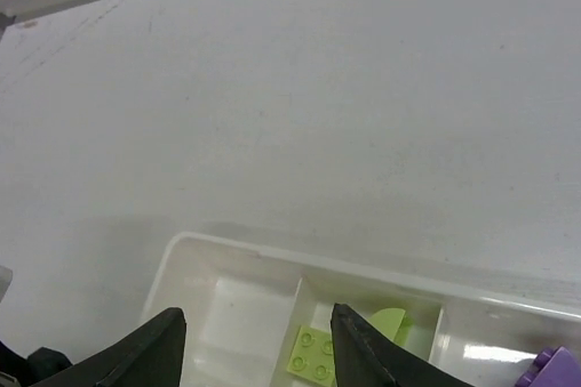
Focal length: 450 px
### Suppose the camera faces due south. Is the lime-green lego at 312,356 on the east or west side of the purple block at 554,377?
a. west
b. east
b

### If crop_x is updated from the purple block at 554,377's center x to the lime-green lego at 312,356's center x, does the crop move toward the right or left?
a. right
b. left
b

